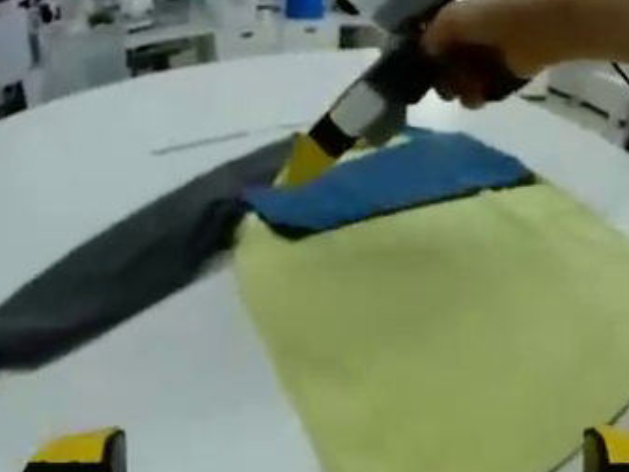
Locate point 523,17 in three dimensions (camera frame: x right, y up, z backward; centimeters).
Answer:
(11.7, 13.1, -18.2)

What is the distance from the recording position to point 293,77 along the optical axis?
0.788 m

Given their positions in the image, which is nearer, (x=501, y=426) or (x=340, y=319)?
(x=501, y=426)

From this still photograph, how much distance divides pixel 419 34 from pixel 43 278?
1.072 feet

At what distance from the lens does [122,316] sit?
24.2cm

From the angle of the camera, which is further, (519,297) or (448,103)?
(448,103)

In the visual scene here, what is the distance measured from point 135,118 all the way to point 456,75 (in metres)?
0.555

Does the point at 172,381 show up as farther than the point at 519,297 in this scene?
No

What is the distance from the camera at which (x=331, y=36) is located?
7.816 feet

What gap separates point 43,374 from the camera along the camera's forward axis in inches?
7.80

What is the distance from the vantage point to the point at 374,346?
22.1 cm

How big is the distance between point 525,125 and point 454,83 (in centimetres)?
45.9

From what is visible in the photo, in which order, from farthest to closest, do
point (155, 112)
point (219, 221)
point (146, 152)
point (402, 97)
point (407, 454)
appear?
point (155, 112), point (146, 152), point (219, 221), point (402, 97), point (407, 454)

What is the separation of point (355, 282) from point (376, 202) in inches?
3.98

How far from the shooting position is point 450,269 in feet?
0.904

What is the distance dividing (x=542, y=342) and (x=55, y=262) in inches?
14.96

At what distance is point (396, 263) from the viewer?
0.282 meters

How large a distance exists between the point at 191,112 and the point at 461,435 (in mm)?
588

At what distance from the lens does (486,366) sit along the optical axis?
0.671 feet

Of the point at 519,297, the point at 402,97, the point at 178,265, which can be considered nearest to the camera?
the point at 402,97

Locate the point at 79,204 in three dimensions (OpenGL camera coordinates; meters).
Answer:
(-0.252, 0.038, -0.371)

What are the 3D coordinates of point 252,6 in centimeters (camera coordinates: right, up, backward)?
(-39.9, 139.5, -210.6)

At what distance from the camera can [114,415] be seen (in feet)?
0.593
